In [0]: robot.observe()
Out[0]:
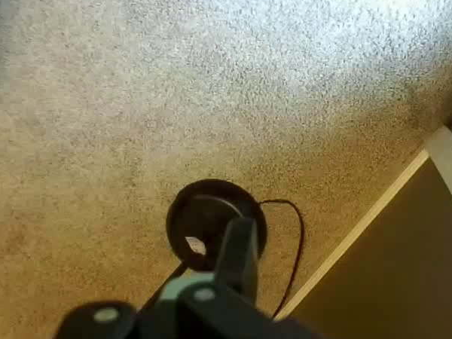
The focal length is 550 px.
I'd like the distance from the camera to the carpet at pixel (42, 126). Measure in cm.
119.3 centimeters
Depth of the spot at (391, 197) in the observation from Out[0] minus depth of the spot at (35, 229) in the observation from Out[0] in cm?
-20.9 centimeters
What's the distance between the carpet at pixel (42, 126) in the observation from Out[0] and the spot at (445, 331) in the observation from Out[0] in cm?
88.6 centimeters
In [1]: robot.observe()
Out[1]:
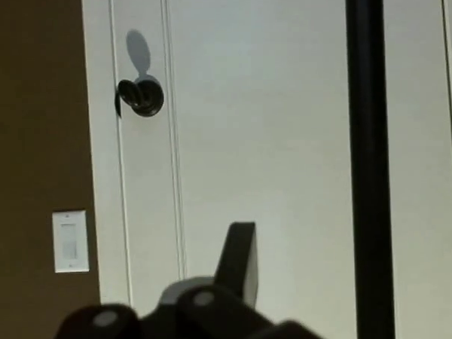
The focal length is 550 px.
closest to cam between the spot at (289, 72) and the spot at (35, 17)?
The spot at (289, 72)
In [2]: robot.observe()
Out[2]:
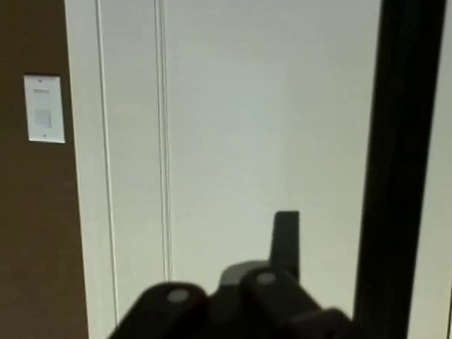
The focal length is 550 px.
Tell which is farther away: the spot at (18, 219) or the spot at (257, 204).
The spot at (18, 219)
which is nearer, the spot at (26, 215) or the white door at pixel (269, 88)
The white door at pixel (269, 88)
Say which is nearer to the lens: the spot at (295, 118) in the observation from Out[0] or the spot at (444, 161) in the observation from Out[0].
The spot at (444, 161) in the observation from Out[0]
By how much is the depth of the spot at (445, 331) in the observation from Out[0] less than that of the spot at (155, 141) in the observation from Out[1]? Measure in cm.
38.0 centimeters
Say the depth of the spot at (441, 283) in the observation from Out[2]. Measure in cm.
78.2 centimeters
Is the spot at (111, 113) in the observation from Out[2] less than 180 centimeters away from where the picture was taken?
Yes
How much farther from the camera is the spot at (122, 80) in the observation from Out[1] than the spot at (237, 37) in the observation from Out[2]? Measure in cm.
18.0 centimeters
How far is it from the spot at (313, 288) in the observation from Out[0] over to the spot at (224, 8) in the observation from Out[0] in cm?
59.9 centimeters
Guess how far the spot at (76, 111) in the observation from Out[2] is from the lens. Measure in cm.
99.5 centimeters
